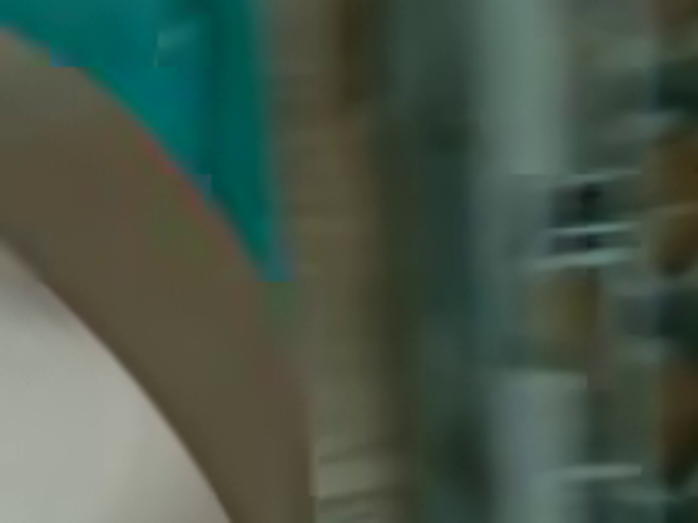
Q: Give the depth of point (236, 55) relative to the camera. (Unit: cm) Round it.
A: 24 cm
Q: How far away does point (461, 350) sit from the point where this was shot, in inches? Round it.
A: 10 in
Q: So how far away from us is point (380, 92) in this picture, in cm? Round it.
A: 24 cm
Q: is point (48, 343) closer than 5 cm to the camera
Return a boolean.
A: false
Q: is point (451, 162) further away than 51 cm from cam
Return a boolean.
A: false
